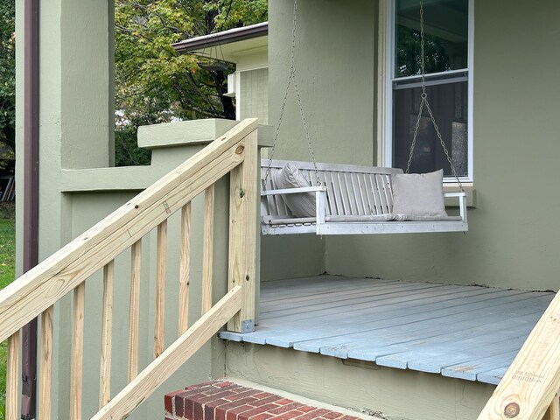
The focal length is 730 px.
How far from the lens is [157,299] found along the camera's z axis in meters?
3.22

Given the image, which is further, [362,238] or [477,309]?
[362,238]

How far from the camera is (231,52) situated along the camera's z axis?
34.6ft

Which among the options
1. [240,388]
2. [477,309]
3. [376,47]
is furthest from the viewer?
[376,47]

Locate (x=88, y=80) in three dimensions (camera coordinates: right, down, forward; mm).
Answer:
(-1204, -818, 4609)

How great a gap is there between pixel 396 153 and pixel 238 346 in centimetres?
307

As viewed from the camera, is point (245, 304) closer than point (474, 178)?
Yes

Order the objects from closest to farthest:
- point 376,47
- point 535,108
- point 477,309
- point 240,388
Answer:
point 240,388, point 477,309, point 535,108, point 376,47

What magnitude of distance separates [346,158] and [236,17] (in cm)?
686

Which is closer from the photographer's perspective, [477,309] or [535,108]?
[477,309]

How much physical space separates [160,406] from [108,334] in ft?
3.49

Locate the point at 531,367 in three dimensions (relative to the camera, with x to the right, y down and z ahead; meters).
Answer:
(0.62, 0.39, 1.81)

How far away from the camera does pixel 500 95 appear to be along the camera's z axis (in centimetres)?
553

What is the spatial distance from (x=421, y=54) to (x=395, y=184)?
1166 mm

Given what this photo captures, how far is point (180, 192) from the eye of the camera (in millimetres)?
3232

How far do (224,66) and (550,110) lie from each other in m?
6.91

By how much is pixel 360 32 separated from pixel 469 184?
1.70 metres

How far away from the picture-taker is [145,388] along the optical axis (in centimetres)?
313

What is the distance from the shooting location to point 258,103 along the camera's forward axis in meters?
10.1

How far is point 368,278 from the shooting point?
20.8 feet

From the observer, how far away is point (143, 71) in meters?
12.5

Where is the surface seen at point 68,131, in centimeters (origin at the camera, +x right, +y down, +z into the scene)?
(-131, -49, 454)

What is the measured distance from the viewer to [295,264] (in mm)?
6434
